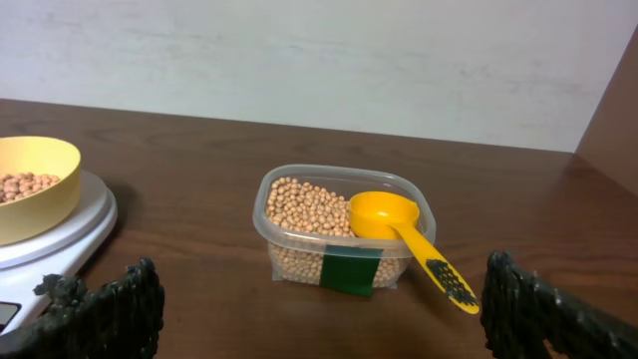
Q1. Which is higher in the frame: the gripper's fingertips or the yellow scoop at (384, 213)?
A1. the yellow scoop at (384, 213)

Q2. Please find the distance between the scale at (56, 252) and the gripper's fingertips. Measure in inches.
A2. 11.2 inches

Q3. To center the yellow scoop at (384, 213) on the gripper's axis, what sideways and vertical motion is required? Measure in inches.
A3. 2.5 inches to the right, then 3.3 inches down

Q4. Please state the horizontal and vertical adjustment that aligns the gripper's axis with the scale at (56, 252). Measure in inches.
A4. 8.8 inches to the left, then 4.0 inches down

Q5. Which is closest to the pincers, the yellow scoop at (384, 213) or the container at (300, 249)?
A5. the container

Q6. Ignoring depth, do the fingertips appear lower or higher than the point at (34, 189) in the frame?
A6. lower

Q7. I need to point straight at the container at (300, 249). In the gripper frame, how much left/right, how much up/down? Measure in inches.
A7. 0.5 inches to the left, then 3.4 inches down

